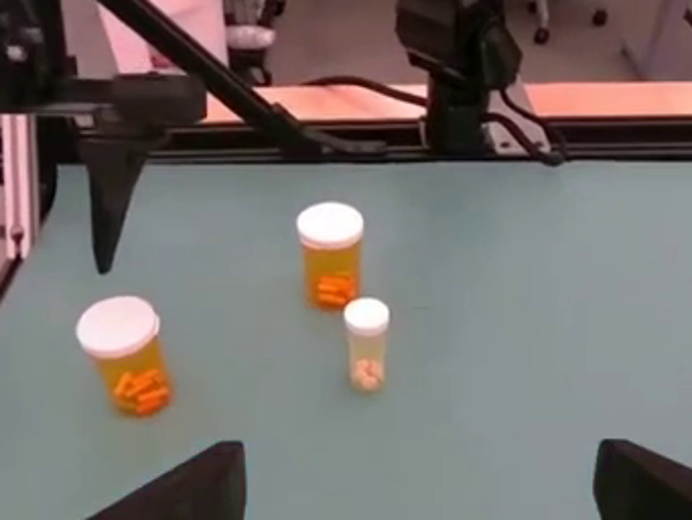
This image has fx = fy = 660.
Say whether the white cap seen at x=120, y=319 is less than 100 mm from the pincer tips. Return a boolean. Answer: false
